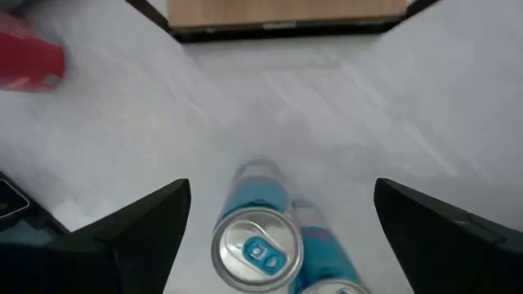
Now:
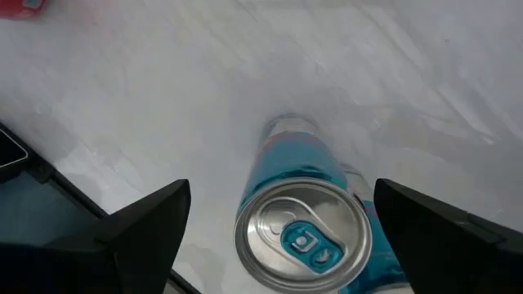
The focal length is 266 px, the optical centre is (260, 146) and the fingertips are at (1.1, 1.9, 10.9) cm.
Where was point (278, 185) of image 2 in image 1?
[241, 212]
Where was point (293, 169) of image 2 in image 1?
[249, 201]
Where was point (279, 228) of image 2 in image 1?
[240, 243]
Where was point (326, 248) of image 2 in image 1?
[274, 256]
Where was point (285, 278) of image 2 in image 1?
[246, 281]
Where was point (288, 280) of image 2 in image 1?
[248, 283]
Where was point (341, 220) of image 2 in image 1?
[283, 236]
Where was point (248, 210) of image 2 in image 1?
[220, 231]
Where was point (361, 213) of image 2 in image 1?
[296, 230]
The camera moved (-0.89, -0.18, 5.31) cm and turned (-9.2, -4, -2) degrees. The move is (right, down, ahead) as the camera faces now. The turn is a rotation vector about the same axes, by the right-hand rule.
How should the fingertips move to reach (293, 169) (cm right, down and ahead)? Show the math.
In image 1: (249, 201)
Lens distortion: small
Corrected for the turn = (249, 201) rotated by (9.2, 4, 2) degrees = (267, 157)
Disparity in x = 267 - 293 = -26 px
Pixels from centre = 267 - 260 = 7 px
Depth = (focal length * move right - pixels from centre * move ahead) / disparity = (266 * (-0.89) - 7 * 5.31) / (-26) = (-236.74 - 37.17) / (-26) = -273.91 / (-26) = 10.5 cm
Right of the camera = (x - centre x) * depth / focal length = (293 - 260) * 10.5 / 266 = 1.3 cm
Down from the camera = (y - centre y) * depth / focal length = (169 - 146) * 10.5 / 266 = 0.9 cm
Offset = (right, down, depth) - fingertips = (1.3, 0.9, 10.5) - (1.1, 1.9, 10.9) = (0.2, -1.0, -0.4) cm
Would closing now pinch that exact spot? maybe
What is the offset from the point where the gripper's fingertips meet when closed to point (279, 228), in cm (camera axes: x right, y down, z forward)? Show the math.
In image 1: (240, 243)
Lens distortion: small
Corrected for the turn = (240, 243) rotated by (9.2, 4, 2) degrees = (257, 196)
Disparity in y = 196 - 228 = -32 px
Pixels from centre = 196 - 146 = 50 px
Depth = (focal length * move down - pixels from centre * move ahead) / disparity = (266 * (-0.18) - 50 * 5.31) / (-32) = (-47.88 - 265.5) / (-32) = -313.38 / (-32) = 9.8 cm
Right of the camera = (x - centre x) * depth / focal length = (279 - 260) * 9.8 / 266 = 0.7 cm
Down from the camera = (y - centre y) * depth / focal length = (228 - 146) * 9.8 / 266 = 3.0 cm
Offset = (right, down, depth) - fingertips = (0.7, 3.0, 9.8) - (1.1, 1.9, 10.9) = (-0.4, 1.1, -1.1) cm
Would closing now pinch that exact spot? yes
